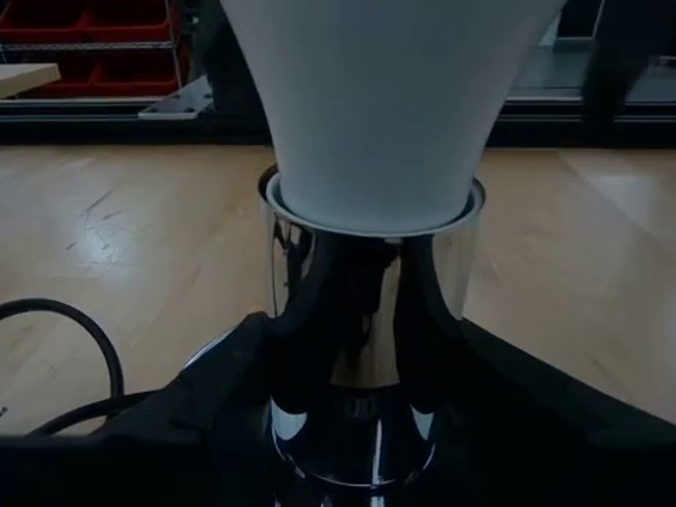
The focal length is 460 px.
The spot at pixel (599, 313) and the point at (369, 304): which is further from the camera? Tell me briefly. The spot at pixel (599, 313) sits farther back.
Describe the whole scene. A shiny metallic object with a white, flared top stands on a light wooden surface, with dark gripper fingers on either side of it. A black cable curves across the left side. Red bins on a wire shelf are visible in the background.
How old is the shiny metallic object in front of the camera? The photo can't show how old it is.
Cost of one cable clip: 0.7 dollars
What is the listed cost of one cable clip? One cable clip is listed at 0.7 dollars.
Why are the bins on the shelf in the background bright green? They aren't green; the bins on the shelf are red.
